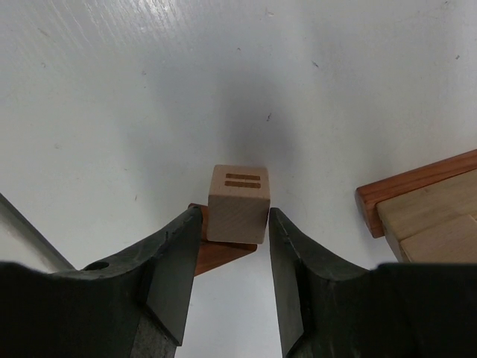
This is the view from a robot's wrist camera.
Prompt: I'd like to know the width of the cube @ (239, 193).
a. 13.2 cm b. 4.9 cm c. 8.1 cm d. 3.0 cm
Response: d

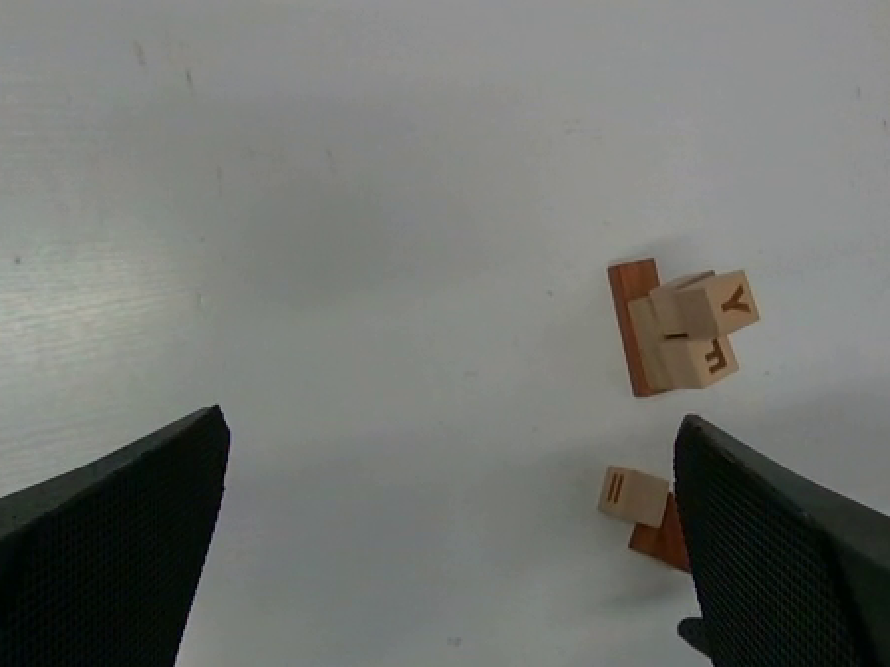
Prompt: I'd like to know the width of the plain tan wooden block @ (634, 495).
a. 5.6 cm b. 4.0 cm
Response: b

